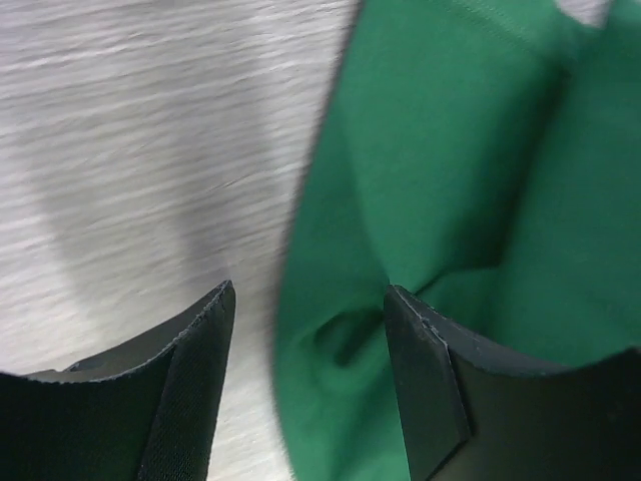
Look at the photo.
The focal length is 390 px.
Compare the depth of the point at <153, 443> and the point at <196, 307>; which is closer to the camera? the point at <153, 443>
In this picture, how far from the camera is the point at <189, 230>? 145 millimetres
Check if the point at <147, 64> is closer to camera than the point at <309, 273>. Answer yes or no. yes
how far away is the point at <395, 265> from the camera in this shot 168 millimetres
